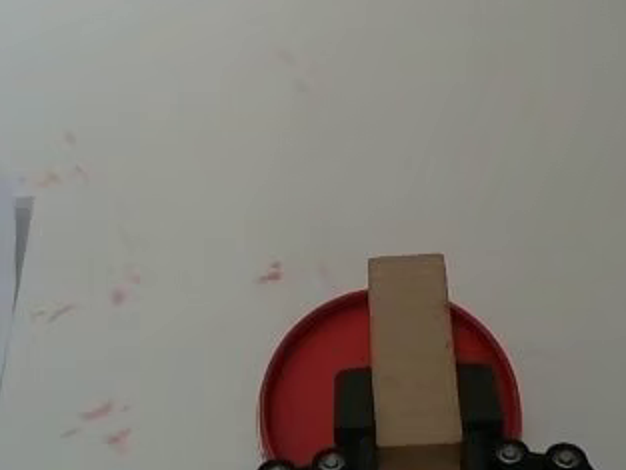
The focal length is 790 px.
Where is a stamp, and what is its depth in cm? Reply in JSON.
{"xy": [413, 369], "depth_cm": 16.4}
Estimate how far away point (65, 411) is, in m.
0.211
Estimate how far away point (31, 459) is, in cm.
20.3
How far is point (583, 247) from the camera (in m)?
0.244
